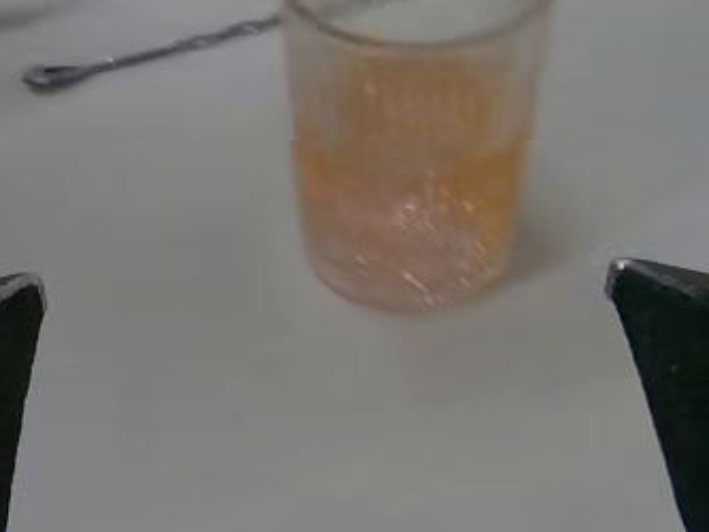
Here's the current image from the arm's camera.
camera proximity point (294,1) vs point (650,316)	Point (650,316)
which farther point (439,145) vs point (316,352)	Point (316,352)
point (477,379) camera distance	23.7 cm
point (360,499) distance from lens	21.2 cm
